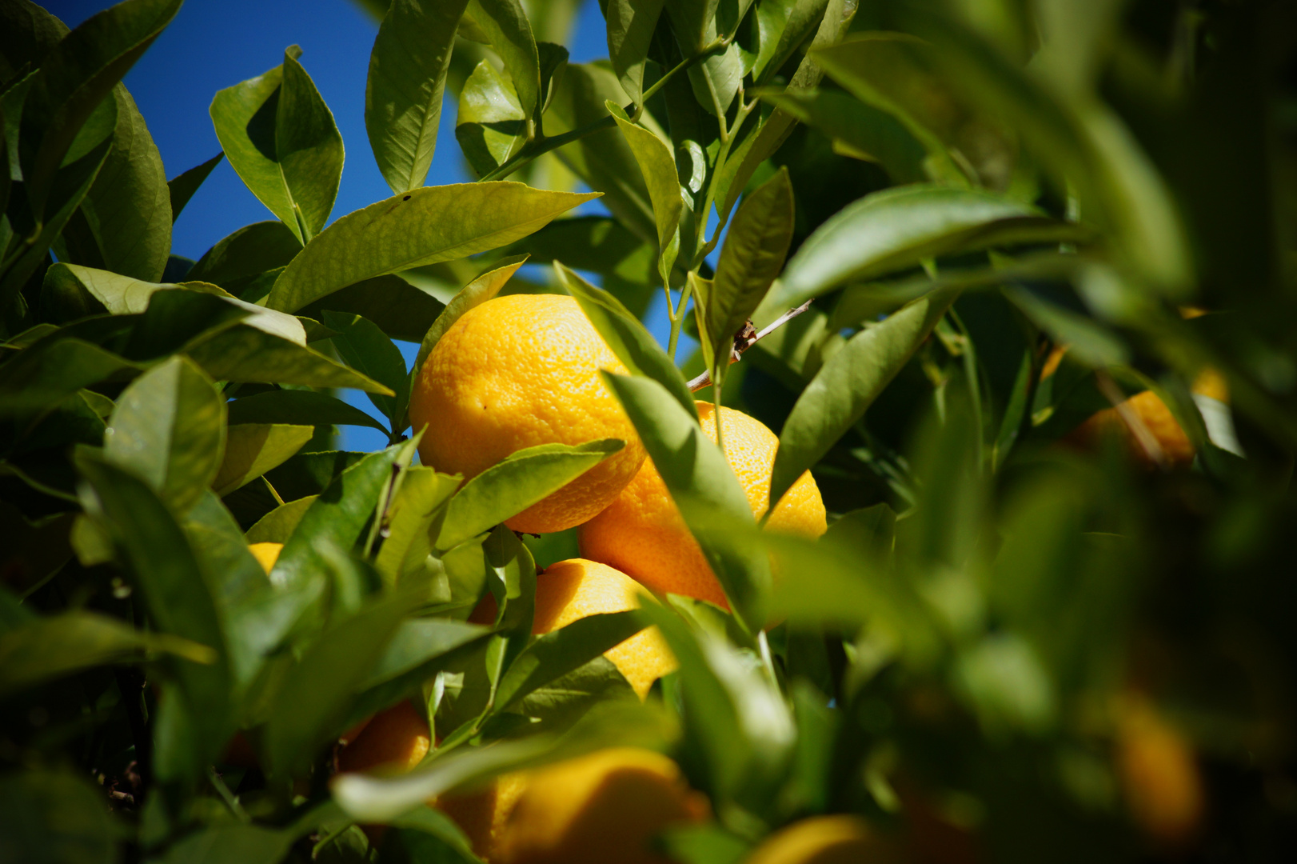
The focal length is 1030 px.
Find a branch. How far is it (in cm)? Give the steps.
Position in the image: (748, 342)
Opposite edges: (689, 387), (808, 300)
Apparent span = sqrt((808 - 689)**2 + (387 - 300)**2) = 147 px
True span ~ 4.6 cm
Depth = focal length * true span / apparent span = 1030 * 4.6 / 147 = 32.2 cm
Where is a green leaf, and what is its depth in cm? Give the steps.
Position in the image: (417, 234)
Opposite edges: (271, 291), (596, 195)
Apparent span = sqrt((596 - 271)**2 + (291 - 195)**2) = 339 px
True span ~ 9.2 cm
Depth = focal length * true span / apparent span = 1030 * 9.2 / 339 = 28.0 cm
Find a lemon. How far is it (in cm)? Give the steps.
Position in the image: (664, 530)
Opposite edges: (589, 558), (809, 473)
Apparent span = sqrt((809 - 589)**2 + (558 - 473)**2) = 236 px
True span ~ 6.8 cm
Depth = focal length * true span / apparent span = 1030 * 6.8 / 236 = 29.7 cm
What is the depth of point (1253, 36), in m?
0.146
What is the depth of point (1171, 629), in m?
0.148
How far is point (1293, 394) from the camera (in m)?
0.152
